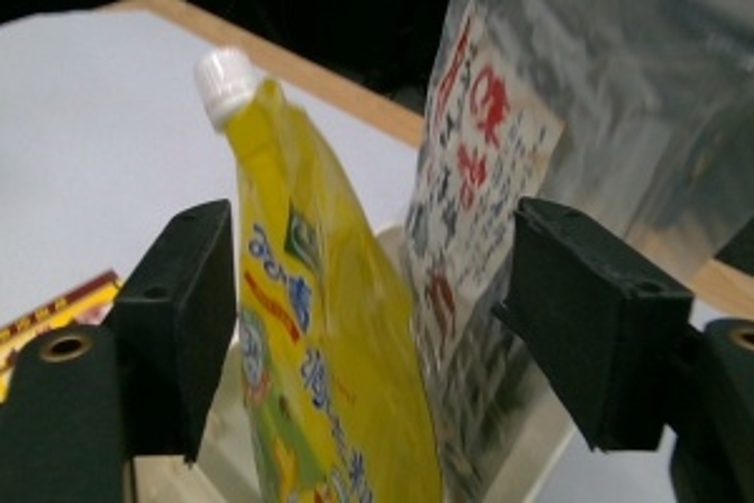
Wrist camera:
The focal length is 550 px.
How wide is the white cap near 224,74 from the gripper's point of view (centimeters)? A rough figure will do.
~2 cm.

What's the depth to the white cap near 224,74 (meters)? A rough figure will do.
~0.18 m.

